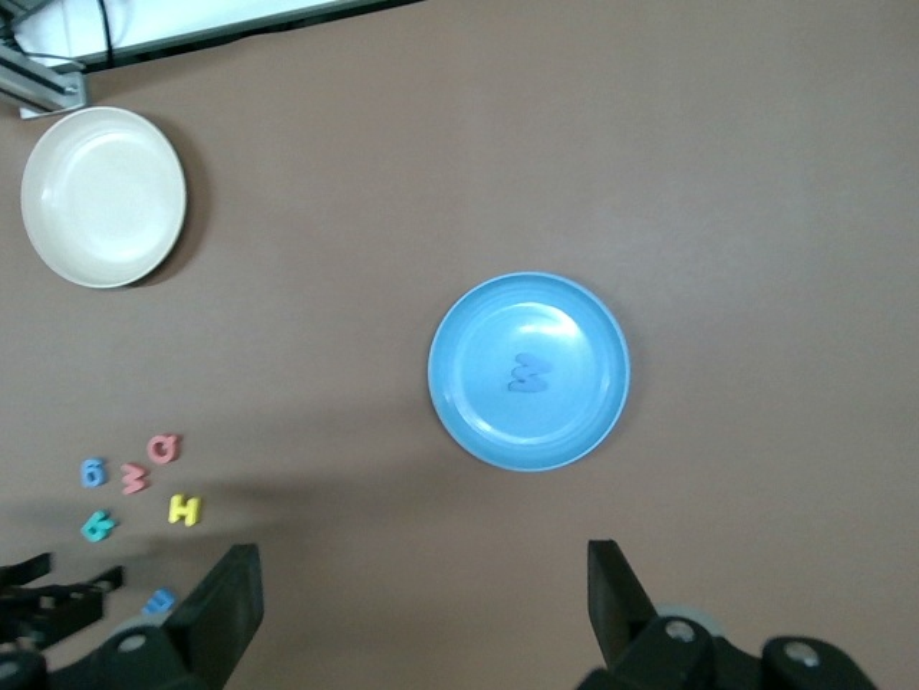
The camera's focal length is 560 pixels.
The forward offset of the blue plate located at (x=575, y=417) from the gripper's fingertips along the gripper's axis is 0.391m.
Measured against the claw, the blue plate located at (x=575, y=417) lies right.
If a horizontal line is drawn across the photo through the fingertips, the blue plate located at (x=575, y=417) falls above it.
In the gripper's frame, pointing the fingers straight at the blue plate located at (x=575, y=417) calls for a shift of 0.128m to the right and 0.057m down.
